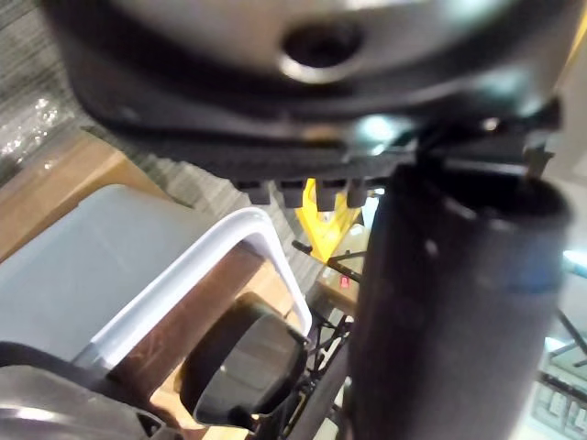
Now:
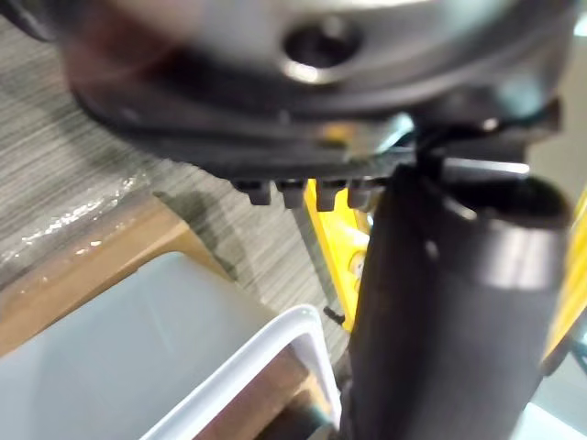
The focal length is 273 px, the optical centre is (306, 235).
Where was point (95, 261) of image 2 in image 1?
[29, 202]
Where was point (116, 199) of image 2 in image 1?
[38, 136]
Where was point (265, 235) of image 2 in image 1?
hidden
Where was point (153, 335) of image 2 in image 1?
[105, 257]
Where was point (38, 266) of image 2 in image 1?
out of view
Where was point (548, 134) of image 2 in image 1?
on the gripper
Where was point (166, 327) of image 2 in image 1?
[117, 248]
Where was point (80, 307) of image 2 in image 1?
[23, 248]
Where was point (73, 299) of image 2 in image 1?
[15, 242]
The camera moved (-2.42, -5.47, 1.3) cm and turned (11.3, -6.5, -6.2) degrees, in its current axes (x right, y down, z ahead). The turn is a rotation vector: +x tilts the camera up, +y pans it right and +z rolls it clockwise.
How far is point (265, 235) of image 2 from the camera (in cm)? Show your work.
Match in image 1: hidden, so can't triangulate
Depth by eye ≈ 104.2 cm
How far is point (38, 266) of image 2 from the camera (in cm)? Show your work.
Match in image 1: out of view, so can't triangulate
Depth by eye ≈ 54.3 cm
